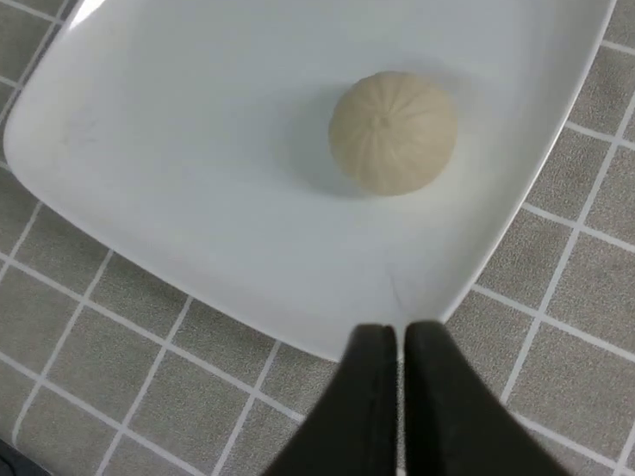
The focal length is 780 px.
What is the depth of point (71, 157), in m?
0.38
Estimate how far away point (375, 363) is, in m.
0.10
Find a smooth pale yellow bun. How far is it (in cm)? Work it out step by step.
Location: (395, 121)
Edge pixels: (329, 133), (456, 133)
Apparent size = 456 - 329 = 127 px
Physical size: about 5.2 cm
Distance = focal length * physical size / apparent size = 780 * 5.2 / 127 = 31.9 cm
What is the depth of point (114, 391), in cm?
35.5
